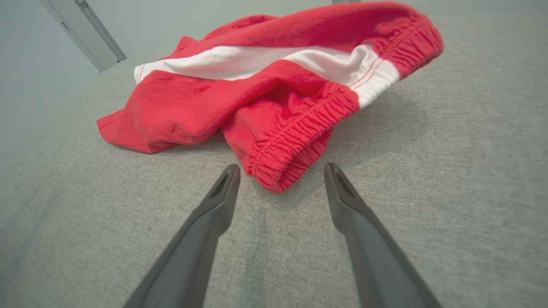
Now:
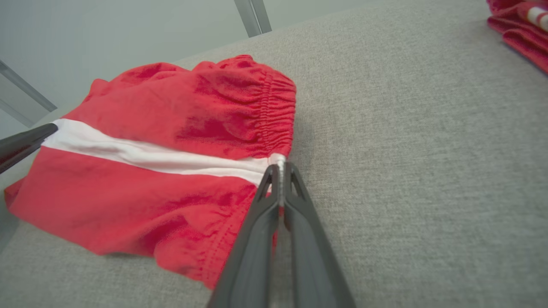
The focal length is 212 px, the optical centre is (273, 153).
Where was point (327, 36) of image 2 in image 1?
[483, 42]
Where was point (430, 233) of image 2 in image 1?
out of view
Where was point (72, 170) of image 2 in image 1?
[194, 132]
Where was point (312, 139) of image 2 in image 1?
[501, 169]
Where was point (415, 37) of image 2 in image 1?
out of view
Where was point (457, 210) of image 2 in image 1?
out of view
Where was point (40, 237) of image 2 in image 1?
[142, 191]
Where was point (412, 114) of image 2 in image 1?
out of view
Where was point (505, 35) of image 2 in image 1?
out of view
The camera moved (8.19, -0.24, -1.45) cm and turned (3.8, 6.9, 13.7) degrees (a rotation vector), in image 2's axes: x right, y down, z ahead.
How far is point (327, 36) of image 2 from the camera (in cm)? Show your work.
Match in image 1: (483, 42)
Lens distortion: too large to triangulate
Estimated depth ≈ 22.5 cm
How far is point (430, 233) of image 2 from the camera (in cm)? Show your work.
Match in image 1: out of view, so can't triangulate
Estimated depth ≈ 8.8 cm
